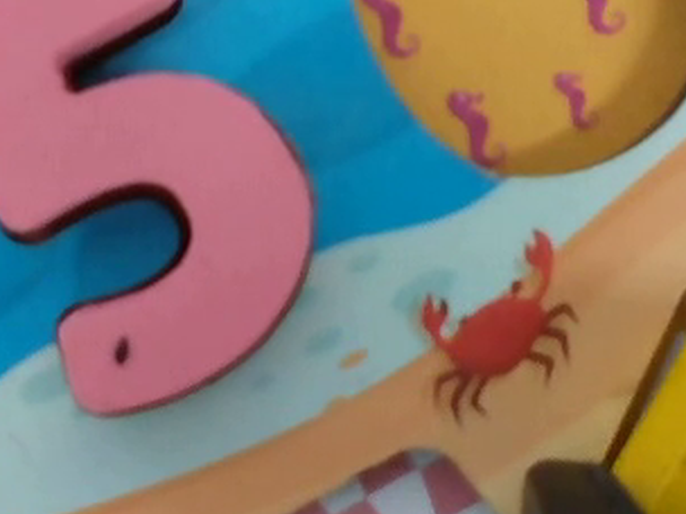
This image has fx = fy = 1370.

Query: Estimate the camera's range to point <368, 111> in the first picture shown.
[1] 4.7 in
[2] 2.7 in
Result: 1
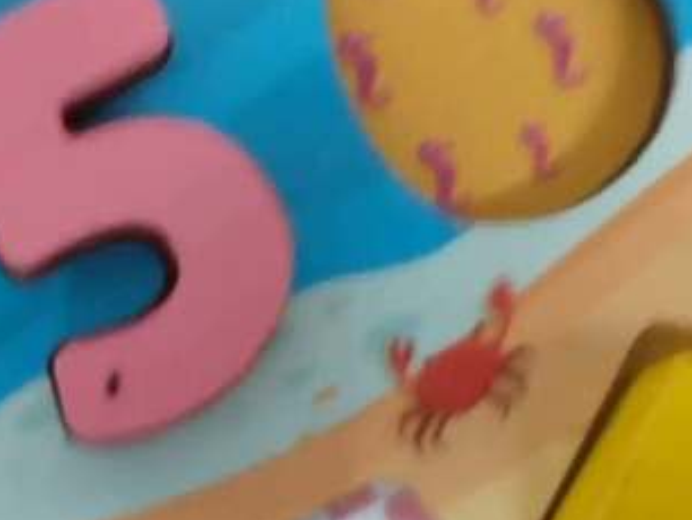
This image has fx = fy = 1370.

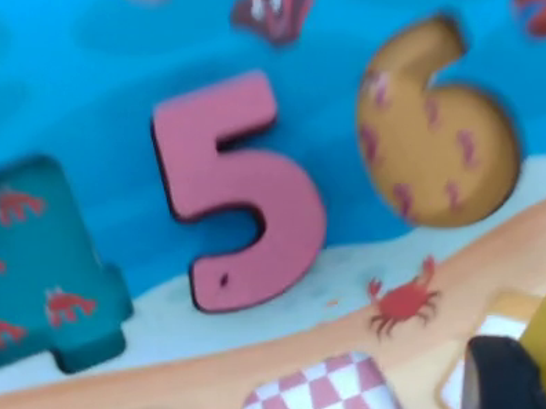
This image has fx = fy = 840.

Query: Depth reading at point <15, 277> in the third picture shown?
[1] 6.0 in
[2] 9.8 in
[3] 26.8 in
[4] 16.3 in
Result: 1
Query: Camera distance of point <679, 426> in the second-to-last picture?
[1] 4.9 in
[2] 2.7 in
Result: 1
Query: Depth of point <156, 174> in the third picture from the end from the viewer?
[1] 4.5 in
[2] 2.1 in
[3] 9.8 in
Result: 1
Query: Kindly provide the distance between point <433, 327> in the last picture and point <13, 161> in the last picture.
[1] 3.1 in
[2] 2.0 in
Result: 1
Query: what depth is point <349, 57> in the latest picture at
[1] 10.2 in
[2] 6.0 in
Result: 2
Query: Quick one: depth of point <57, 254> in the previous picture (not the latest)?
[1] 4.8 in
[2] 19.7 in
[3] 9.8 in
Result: 1
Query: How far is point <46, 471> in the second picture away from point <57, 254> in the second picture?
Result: 0.8 in
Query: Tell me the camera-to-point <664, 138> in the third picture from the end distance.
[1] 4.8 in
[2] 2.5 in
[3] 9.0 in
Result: 1
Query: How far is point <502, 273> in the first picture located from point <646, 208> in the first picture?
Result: 0.5 in
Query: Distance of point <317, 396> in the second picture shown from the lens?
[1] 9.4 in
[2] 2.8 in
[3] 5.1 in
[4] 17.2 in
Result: 3
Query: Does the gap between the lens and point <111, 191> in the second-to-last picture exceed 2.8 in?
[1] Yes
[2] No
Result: 1
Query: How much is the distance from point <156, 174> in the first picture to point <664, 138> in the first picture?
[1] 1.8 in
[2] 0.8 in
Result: 1
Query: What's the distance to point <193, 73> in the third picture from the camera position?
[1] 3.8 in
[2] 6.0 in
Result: 2
